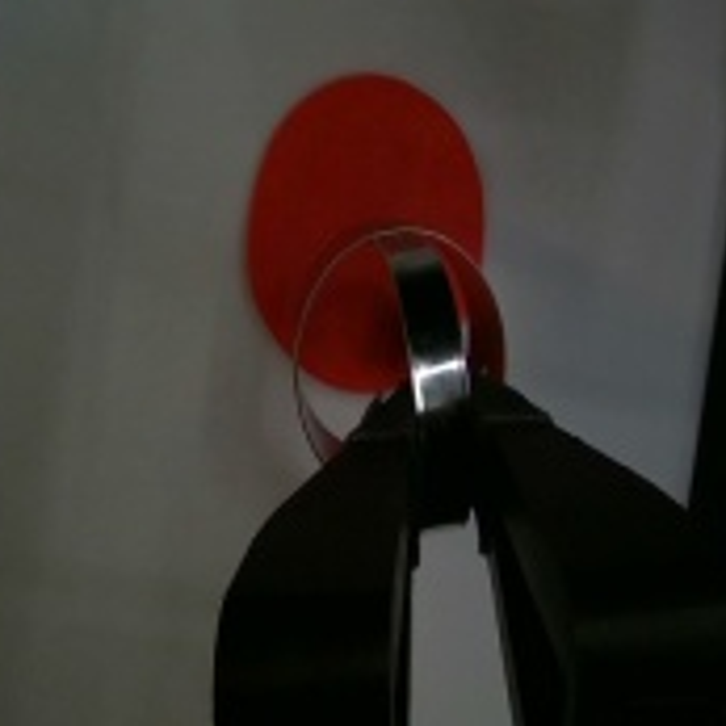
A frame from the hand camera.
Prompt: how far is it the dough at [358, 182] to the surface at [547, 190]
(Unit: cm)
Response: 7.9

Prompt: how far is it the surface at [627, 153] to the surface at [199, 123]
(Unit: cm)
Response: 17.5

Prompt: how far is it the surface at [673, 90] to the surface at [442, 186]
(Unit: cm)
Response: 10.5

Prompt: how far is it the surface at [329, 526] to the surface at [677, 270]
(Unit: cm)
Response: 23.5

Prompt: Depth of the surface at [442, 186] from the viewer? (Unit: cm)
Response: 26.1

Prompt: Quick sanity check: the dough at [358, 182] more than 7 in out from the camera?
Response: Yes

